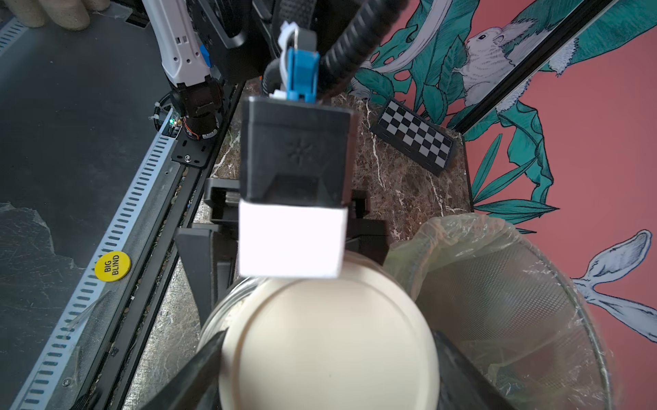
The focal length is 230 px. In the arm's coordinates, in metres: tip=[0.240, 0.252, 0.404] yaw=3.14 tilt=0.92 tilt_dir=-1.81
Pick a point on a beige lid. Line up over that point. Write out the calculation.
Beige lid: pixel (329, 343)
Going straight down, the gripper lands at: (326, 341)
Gap right in the picture ≈ -0.004 m
Gap up in the picture ≈ 0.000 m
Picture right, in the arm's axes = (cos(yaw), sin(yaw)) = (cos(3.14), sin(3.14)) = (-1.000, 0.002)
Picture up, in the arm's axes = (-sin(yaw), cos(yaw)) = (-0.002, -1.000)
Move = gap right * picture right + gap up * picture up = -0.004 * (-1.000, 0.002) + 0.000 * (-0.002, -1.000) = (0.004, 0.000) m
Goal = tip + move = (0.240, 0.252) + (0.004, 0.000) = (0.244, 0.252) m
Distance to move = sqrt(0.004^2 + 0.000^2) = 0.004 m
Already lined up (within 0.02 m)? 0.004 < 0.02, so yes
